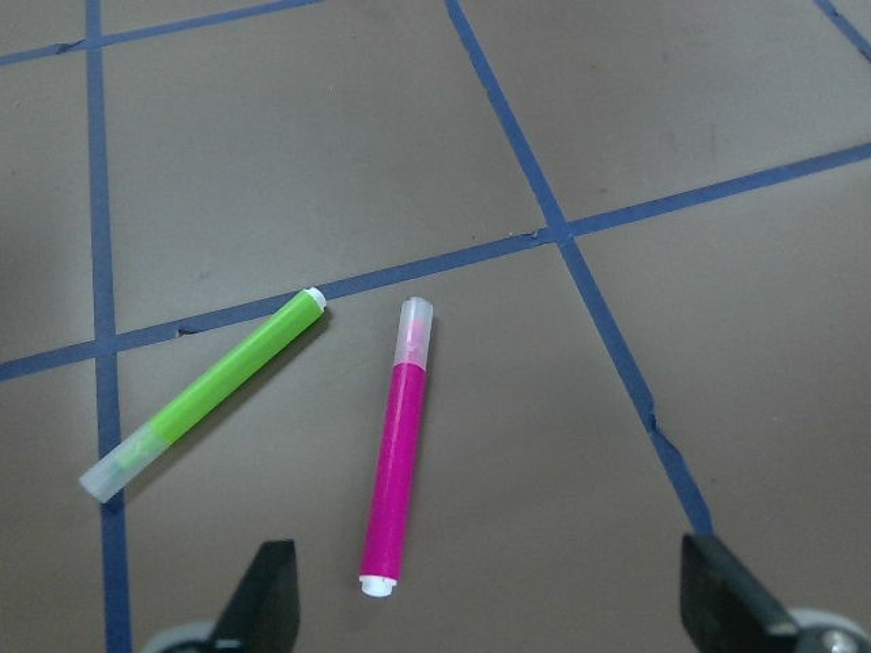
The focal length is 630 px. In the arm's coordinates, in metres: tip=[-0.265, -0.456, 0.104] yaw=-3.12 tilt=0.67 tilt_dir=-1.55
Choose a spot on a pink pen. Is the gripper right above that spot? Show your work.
Pink pen: at (395, 449)
Spot straight below the gripper: (472, 614)
Error right in the image ≈ -0.031 m
Error up in the image ≈ 0.065 m
Image right, in the arm's axes = (cos(yaw), sin(yaw)) = (cos(-3.12), sin(-3.12)) = (-1.000, -0.022)
Image up, in the arm's axes = (-sin(yaw), cos(yaw)) = (0.022, -1.000)
Move = error right * image right + error up * image up = -0.031 * (-1.000, -0.022) + 0.065 * (0.022, -1.000) = (0.032, -0.064) m
New position = tip + move = (-0.265, -0.456) + (0.032, -0.064) = (-0.233, -0.520) m
Length of the move = sqrt(0.032^2 + (-0.064)^2) = 0.072 m
Lined up (within 0.02 m)? 0.072 >= 0.02, so no
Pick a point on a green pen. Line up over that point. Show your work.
Green pen: at (203, 395)
Spot straight below the gripper: (472, 614)
Error right in the image ≈ -0.118 m
Error up in the image ≈ 0.092 m
Image right, in the arm's axes = (cos(yaw), sin(yaw)) = (cos(-3.12), sin(-3.12)) = (-1.000, -0.022)
Image up, in the arm's axes = (-sin(yaw), cos(yaw)) = (0.022, -1.000)
Move = error right * image right + error up * image up = -0.118 * (-1.000, -0.022) + 0.092 * (0.022, -1.000) = (0.120, -0.089) m
New position = tip + move = (-0.265, -0.456) + (0.120, -0.089) = (-0.145, -0.545) m
Length of the move = sqrt(0.120^2 + (-0.089)^2) = 0.149 m
Already lined up (within 0.02 m)? 0.149 >= 0.02, so no
